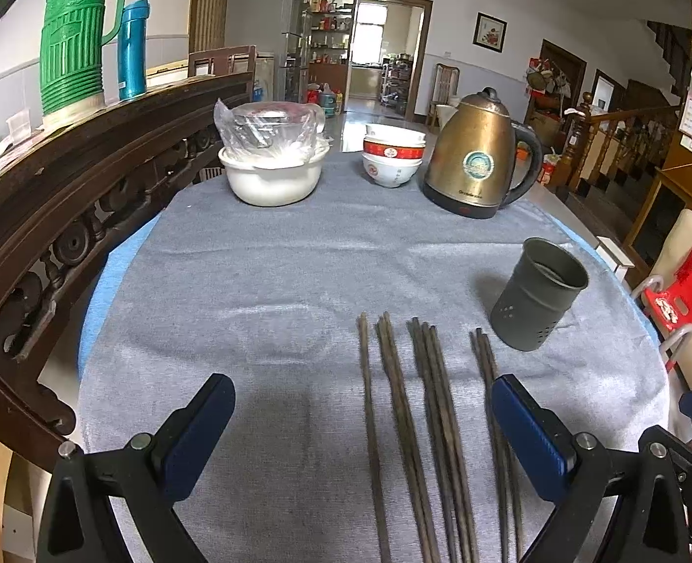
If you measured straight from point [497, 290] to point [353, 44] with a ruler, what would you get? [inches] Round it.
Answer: About 178 in.
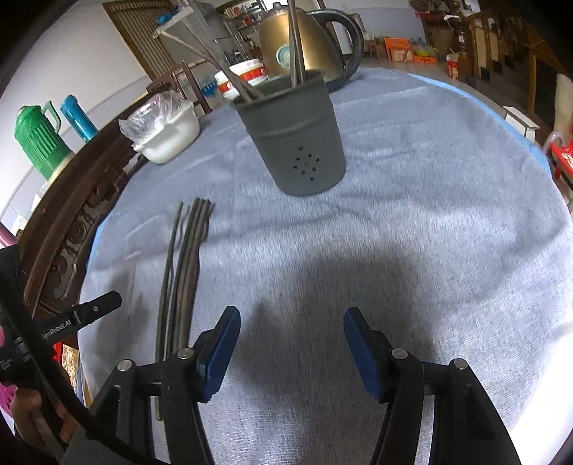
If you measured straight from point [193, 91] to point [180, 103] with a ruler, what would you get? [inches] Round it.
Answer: About 45 in.
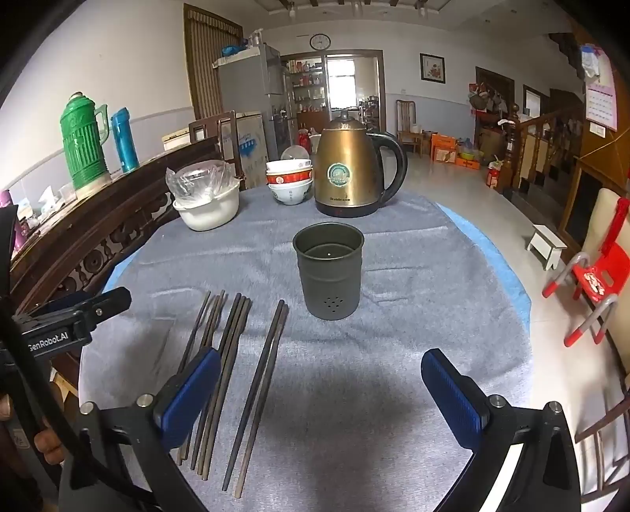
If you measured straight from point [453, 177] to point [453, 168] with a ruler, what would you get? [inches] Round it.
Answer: About 23 in.
